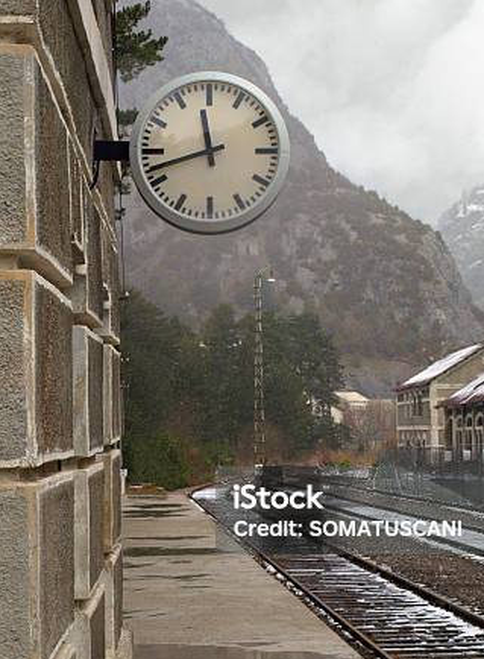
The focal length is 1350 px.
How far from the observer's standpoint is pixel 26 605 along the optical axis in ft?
11.1

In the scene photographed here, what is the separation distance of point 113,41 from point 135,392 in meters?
60.0

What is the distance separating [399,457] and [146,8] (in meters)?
38.6

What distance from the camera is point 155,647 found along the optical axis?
12.7 m

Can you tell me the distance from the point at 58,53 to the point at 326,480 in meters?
64.8

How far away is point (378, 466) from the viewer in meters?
65.3

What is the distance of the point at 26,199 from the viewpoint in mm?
3436

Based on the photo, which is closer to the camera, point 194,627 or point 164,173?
point 164,173

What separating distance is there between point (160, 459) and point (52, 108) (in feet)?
185

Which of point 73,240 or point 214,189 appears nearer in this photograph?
point 73,240

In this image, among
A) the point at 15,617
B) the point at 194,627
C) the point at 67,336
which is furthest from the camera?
the point at 194,627

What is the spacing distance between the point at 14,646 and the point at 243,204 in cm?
364

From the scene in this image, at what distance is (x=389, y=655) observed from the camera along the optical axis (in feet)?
45.0

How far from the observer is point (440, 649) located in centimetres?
1445

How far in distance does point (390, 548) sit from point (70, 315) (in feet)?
80.4

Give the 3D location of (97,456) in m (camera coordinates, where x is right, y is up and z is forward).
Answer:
(-0.66, -0.58, 6.16)

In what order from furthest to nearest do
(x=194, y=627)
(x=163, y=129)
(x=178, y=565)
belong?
(x=178, y=565), (x=194, y=627), (x=163, y=129)

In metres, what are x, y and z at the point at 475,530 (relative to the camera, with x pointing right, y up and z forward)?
(5.86, -5.04, 33.76)

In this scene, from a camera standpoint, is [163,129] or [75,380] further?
[163,129]

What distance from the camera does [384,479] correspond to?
2477 inches

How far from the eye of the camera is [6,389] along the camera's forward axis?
11.1 ft

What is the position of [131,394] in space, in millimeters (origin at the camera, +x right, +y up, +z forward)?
(-5553, -3234, 67757)

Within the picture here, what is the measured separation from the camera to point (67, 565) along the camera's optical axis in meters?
4.31
